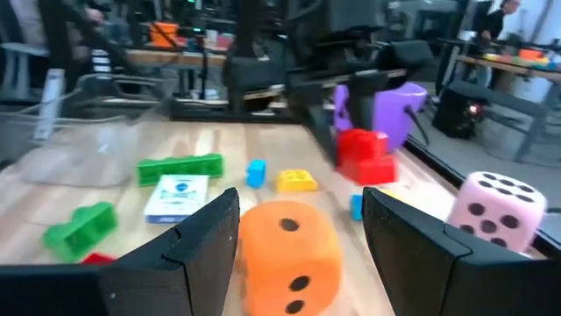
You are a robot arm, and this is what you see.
Operator: The distance from the gripper fingertips to the small blue brick located at 258,165 is what? Give it in inches. Reply in plain English.
Robot: 13.2 inches away.
Operator: Which one, up or down in the camera frame, makes the tool point straight at the orange die? Reply in plain English.
Robot: Down, as the camera sees it.
Operator: What is the projected distance from the fingertips to the white-blue card pack along the approach direction? Give it in inches. Reply in plain English.
Robot: 9.0 inches along the approach axis.
Operator: Camera view: the white-blue card pack left or right of the gripper? Reply in plain English.
Robot: Going by the photo, left.
